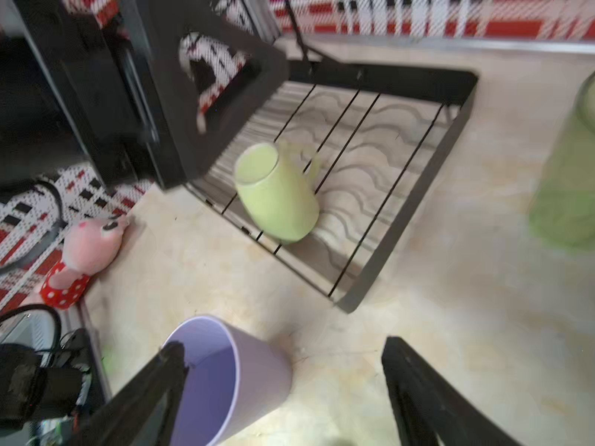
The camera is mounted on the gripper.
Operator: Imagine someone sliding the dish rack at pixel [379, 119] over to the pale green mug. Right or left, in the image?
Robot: Left.
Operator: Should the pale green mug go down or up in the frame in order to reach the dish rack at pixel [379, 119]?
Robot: Up.
